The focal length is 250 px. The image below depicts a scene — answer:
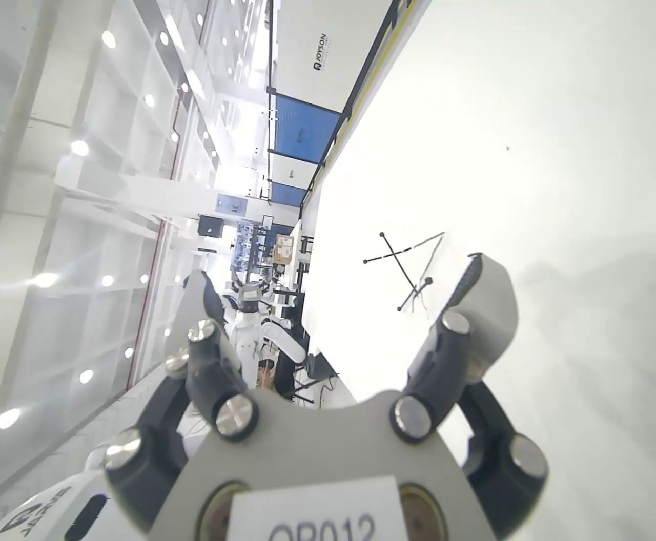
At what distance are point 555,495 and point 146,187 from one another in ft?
21.407

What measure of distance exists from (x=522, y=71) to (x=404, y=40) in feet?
7.596

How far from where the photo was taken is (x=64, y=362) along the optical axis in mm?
4335

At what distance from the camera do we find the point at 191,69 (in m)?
5.440

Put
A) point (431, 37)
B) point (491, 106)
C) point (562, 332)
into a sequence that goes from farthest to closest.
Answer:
point (431, 37), point (491, 106), point (562, 332)

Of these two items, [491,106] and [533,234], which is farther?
[491,106]

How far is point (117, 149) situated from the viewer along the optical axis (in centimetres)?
458.0

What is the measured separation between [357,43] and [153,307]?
6.705 m

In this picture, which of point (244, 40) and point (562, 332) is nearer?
point (562, 332)

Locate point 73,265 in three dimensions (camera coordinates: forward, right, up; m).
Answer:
(4.313, -4.952, -0.082)

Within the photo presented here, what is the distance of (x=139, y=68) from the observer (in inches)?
182.65

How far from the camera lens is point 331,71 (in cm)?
247.4

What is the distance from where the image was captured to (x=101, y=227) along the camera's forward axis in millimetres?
4764

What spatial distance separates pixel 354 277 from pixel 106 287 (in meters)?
6.821

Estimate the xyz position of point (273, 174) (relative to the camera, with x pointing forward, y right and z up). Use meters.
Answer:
(4.547, -1.133, 1.709)

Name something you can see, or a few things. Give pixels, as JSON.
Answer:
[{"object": "zip ties", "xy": [404, 267]}]

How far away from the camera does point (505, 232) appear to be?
160mm

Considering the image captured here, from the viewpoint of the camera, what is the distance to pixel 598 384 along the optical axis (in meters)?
0.105
